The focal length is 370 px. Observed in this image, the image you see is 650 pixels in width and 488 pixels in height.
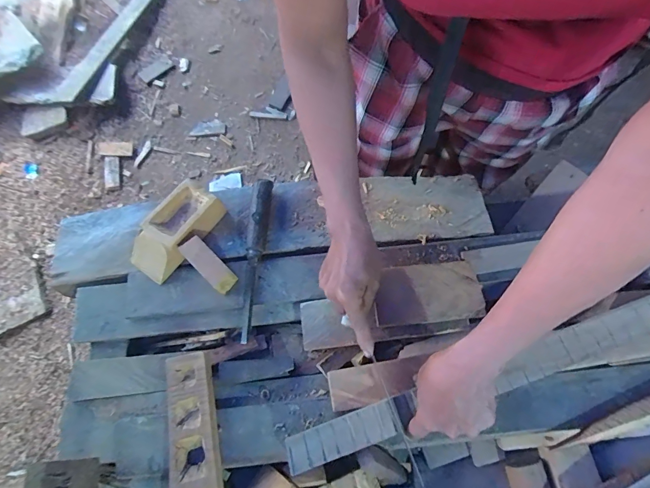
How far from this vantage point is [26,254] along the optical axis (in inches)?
51.24

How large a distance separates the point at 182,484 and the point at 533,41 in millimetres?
598

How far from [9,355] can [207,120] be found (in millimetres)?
1070

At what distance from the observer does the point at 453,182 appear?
60.0 cm

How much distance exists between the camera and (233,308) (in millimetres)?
532

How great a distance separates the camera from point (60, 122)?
143.0cm

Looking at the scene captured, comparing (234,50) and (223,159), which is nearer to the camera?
(223,159)

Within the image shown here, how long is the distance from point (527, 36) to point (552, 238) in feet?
0.590

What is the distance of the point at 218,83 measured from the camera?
5.029 feet

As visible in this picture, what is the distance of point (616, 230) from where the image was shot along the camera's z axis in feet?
0.807

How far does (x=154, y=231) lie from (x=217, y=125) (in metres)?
1.052

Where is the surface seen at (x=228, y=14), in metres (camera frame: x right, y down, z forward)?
(-0.431, -1.030, 1.658)

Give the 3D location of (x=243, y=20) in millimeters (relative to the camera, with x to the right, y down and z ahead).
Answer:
(-366, -1000, 1652)

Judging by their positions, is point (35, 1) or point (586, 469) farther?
point (35, 1)

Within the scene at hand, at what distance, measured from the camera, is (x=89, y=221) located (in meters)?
0.598

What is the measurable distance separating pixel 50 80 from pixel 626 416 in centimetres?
194.5

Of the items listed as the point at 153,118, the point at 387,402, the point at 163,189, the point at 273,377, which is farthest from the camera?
the point at 153,118

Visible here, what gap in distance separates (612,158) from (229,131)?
1378 mm

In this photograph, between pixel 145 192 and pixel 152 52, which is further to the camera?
pixel 152 52

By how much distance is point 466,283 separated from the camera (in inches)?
19.46

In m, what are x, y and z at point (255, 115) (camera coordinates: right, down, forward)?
(-0.269, -0.500, 1.438)

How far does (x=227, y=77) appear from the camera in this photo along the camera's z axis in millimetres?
1543

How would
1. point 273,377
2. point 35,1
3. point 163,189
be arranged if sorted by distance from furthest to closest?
point 35,1, point 163,189, point 273,377
